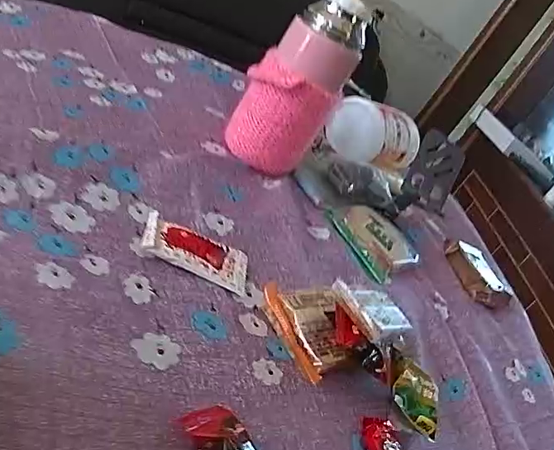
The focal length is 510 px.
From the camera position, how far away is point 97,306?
245mm

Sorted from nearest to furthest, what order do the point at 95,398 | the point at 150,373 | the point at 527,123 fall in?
the point at 95,398, the point at 150,373, the point at 527,123

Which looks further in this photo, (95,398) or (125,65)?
(125,65)

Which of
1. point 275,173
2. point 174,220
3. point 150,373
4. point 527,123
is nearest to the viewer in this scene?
point 150,373

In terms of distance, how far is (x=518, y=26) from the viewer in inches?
59.48

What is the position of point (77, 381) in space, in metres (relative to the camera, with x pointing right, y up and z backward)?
(-0.089, -0.068, -0.206)

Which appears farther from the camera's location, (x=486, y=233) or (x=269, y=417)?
(x=486, y=233)

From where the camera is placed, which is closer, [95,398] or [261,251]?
[95,398]

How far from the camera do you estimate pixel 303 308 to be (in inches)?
12.30

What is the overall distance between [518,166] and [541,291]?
387mm

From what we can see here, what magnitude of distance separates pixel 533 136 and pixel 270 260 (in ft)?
4.622

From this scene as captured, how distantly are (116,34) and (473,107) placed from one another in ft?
4.400

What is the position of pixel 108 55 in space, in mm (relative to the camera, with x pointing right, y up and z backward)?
(-169, 190, -511)

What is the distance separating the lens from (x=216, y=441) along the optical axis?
212 millimetres

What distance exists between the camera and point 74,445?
0.182 meters

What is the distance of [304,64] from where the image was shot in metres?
0.421

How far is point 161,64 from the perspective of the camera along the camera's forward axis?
55.2 cm

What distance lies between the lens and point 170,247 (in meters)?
0.300

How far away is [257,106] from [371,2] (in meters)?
1.452

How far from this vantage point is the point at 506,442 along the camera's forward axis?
1.229 feet

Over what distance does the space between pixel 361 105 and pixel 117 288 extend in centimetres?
42.9

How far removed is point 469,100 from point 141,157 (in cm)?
155.9

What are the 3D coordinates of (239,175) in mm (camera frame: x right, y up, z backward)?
(-31, 43, -441)
